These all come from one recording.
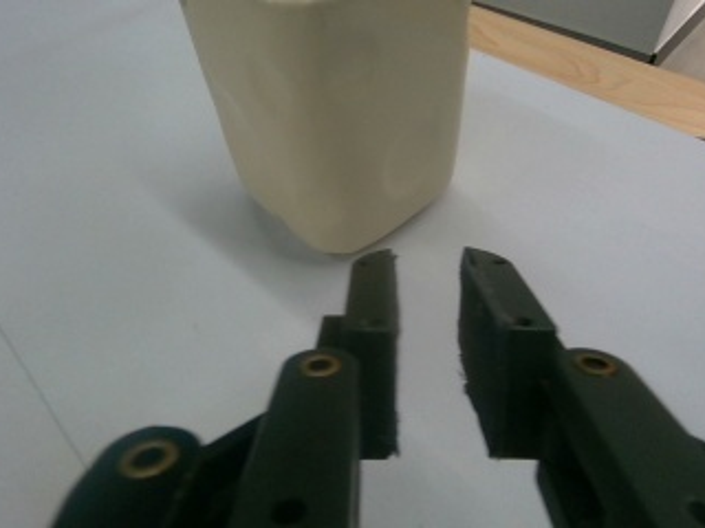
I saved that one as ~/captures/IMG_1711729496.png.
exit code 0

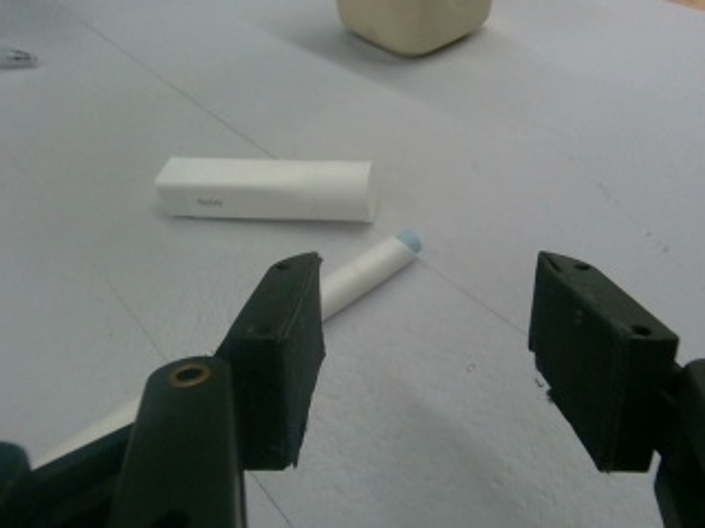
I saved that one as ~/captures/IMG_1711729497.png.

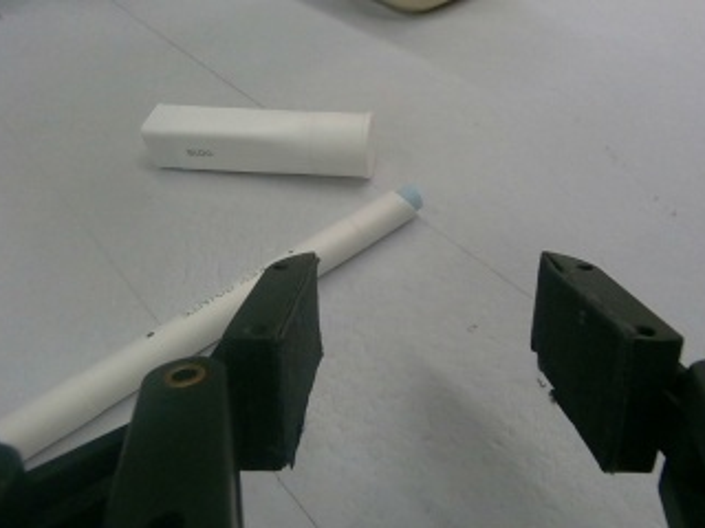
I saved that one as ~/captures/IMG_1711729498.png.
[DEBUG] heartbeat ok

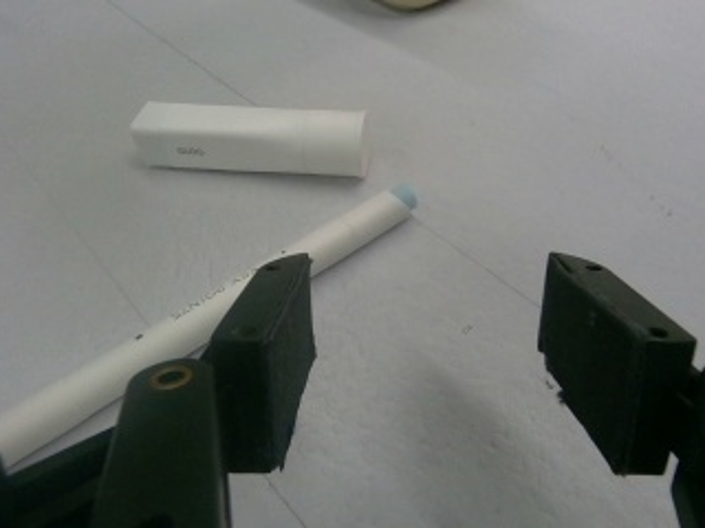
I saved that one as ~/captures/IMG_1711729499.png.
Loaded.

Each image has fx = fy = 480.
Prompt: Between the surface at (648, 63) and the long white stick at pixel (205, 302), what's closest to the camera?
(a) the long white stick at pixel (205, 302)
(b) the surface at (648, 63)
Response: a

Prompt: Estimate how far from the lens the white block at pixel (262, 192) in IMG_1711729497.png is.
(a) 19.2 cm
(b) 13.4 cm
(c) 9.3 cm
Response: a

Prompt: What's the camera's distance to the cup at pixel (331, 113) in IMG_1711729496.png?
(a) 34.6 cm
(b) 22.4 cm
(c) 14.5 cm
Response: c

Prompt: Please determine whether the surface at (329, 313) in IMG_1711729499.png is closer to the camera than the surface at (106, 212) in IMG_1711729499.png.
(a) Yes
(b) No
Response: a

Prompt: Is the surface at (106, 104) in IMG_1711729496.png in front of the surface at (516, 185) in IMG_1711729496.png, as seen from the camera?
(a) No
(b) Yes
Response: a

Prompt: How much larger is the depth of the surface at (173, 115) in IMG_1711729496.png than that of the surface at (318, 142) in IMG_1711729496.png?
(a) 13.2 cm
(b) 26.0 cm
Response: a

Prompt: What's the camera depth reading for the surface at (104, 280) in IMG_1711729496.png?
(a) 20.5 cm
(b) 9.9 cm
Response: a

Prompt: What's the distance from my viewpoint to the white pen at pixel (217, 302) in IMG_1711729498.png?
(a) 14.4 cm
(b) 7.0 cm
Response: a

